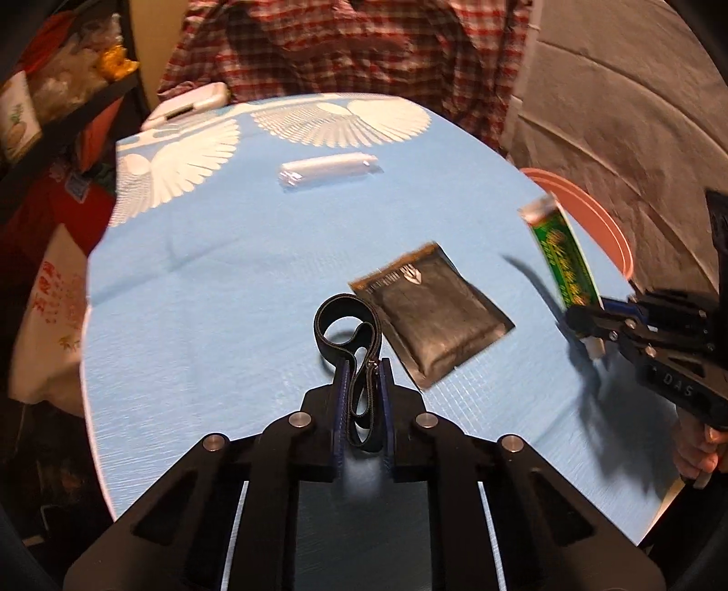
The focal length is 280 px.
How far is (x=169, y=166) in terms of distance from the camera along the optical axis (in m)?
0.262

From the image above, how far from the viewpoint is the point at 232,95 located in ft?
1.709

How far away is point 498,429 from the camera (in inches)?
5.07

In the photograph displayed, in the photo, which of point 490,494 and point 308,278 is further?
point 308,278

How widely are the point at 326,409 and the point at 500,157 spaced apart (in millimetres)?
358

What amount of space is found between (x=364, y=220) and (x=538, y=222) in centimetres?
13.2

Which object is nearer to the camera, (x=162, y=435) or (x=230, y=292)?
(x=162, y=435)

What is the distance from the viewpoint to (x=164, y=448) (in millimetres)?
112

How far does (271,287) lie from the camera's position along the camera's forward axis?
17.9 cm

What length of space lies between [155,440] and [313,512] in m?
0.100

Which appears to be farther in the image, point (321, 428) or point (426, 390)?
point (426, 390)

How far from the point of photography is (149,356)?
141 mm

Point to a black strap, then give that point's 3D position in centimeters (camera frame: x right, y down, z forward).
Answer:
(346,328), at (-1.1, 1.9, 16.4)

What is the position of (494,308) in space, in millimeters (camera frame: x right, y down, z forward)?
(87, 8, 174)

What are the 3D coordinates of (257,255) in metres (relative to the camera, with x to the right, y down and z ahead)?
(-0.078, -0.030, 0.193)

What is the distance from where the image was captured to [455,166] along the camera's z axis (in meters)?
0.278

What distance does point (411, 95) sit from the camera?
0.572 metres

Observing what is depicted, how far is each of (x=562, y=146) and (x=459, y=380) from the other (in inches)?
21.30
